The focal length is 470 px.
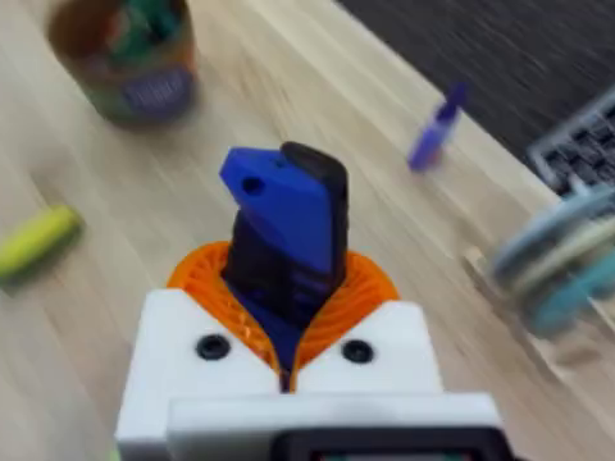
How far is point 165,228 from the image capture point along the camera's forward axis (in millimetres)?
439

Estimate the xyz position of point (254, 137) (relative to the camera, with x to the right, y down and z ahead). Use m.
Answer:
(-0.057, -0.098, 0.491)

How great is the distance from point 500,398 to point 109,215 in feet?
1.256

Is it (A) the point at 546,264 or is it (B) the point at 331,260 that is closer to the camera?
(B) the point at 331,260

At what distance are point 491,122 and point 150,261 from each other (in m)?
1.666

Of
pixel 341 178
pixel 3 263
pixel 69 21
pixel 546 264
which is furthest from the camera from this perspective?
pixel 69 21

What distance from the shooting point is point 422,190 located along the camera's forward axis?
47.3 centimetres

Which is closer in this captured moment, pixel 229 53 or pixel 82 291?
pixel 82 291

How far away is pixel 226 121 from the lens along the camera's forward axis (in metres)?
0.499

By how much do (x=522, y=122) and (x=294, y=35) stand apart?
143.7 centimetres

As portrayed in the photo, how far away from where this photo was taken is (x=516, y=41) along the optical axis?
5.841 ft

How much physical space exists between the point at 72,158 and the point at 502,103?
1.685 m

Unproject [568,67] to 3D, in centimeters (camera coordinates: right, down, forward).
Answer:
(90.8, -57.4, 169.8)

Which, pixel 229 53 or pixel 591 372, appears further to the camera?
pixel 229 53

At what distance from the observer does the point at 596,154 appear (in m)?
1.497

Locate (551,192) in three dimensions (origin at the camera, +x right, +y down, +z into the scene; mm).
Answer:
(241, -38, 483)

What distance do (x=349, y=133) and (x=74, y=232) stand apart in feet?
0.956

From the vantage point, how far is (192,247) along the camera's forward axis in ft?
1.418

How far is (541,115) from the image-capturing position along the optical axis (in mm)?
1718

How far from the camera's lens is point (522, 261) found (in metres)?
0.362

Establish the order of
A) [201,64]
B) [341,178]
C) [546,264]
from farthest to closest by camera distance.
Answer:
[201,64], [546,264], [341,178]

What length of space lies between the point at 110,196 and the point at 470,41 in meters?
1.766

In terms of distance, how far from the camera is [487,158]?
1.621ft
